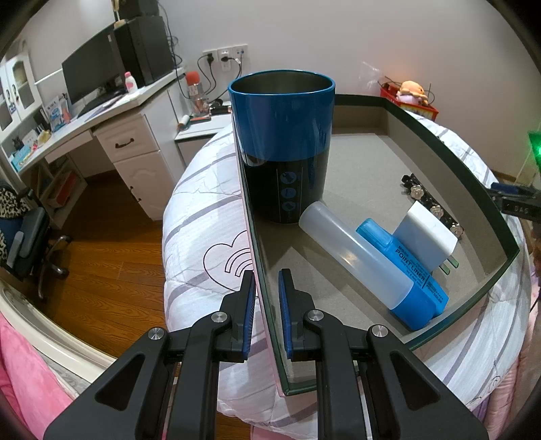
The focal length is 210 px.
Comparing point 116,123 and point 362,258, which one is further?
point 116,123

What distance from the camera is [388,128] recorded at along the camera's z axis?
0.257 meters

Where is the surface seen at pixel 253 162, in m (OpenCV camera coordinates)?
(-0.008, -0.039, 0.132)

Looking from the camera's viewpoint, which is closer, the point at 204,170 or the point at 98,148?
the point at 204,170

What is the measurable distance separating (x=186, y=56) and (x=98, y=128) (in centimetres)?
63.0

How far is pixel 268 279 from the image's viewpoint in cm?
15.1

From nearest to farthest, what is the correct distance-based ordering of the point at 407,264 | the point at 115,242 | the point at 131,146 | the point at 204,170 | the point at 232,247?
the point at 407,264
the point at 232,247
the point at 204,170
the point at 131,146
the point at 115,242

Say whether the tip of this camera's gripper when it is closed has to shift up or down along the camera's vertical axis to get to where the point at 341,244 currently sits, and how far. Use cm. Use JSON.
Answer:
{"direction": "up", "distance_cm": 1.9}

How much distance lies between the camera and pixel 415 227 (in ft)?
0.410

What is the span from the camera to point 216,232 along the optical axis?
17.9cm

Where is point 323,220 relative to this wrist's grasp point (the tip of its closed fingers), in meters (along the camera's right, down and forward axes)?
(0.043, -0.036, 0.017)

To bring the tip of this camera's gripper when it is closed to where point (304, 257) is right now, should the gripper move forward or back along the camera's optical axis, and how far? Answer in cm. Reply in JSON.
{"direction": "forward", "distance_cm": 2.8}

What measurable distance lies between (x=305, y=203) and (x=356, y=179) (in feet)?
0.292

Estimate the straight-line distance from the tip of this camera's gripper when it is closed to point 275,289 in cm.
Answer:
2.2

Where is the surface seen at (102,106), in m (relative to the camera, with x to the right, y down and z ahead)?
(-0.766, -0.549, 0.646)

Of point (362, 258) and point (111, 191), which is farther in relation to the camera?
point (111, 191)

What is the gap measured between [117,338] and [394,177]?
119.7 cm

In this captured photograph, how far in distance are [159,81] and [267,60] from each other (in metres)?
0.571

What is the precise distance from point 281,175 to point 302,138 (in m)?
0.030

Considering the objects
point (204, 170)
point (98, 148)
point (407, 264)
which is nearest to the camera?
point (407, 264)

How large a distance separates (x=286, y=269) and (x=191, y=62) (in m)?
1.253

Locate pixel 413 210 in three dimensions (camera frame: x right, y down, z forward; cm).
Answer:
(11.2, -0.9, 12.8)

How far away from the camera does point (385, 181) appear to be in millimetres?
202

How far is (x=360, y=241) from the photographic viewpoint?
13.5 centimetres

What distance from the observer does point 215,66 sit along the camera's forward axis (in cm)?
88.6

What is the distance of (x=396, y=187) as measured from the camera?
0.196 metres

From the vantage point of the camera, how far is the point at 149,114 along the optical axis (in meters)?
0.658
